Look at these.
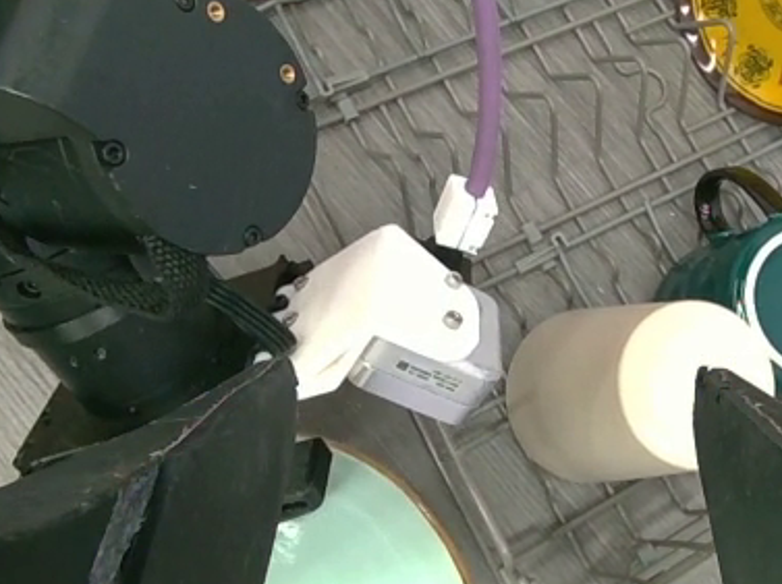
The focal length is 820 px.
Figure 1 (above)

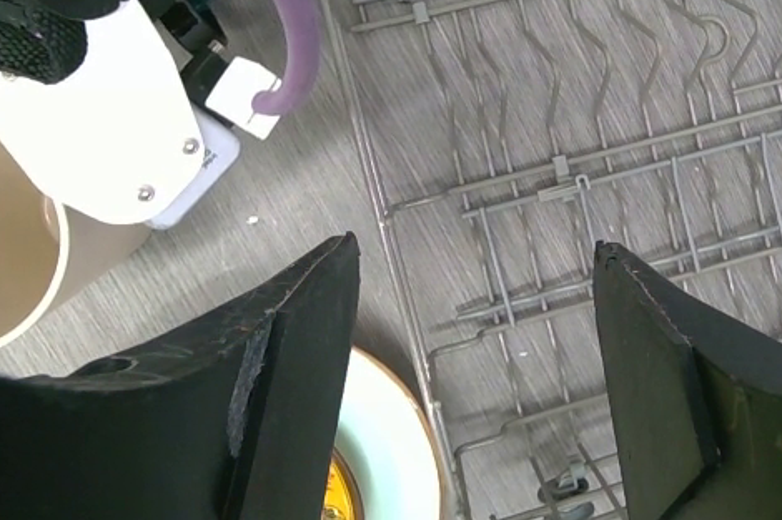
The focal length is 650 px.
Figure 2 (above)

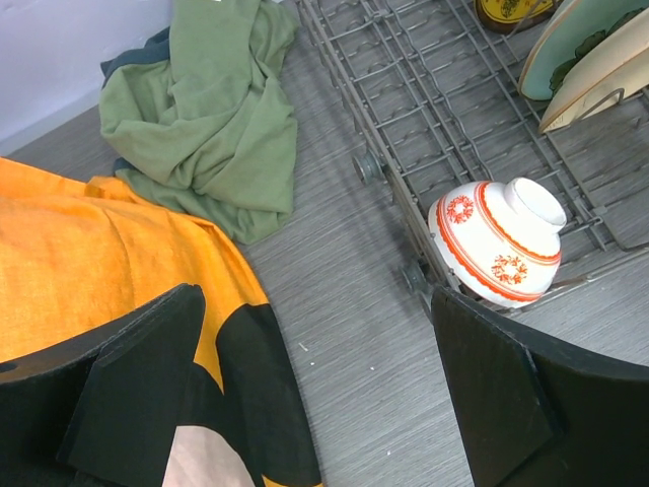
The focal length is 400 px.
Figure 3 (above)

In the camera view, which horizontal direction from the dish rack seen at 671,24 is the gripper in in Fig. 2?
left

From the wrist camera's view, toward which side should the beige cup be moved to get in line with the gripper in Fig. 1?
left

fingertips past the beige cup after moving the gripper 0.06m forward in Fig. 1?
no

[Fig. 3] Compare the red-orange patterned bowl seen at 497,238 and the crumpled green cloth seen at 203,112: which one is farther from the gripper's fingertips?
the crumpled green cloth

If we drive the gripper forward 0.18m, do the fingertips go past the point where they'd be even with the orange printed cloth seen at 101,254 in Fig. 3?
yes

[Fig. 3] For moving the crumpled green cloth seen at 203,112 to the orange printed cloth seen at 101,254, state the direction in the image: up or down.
down

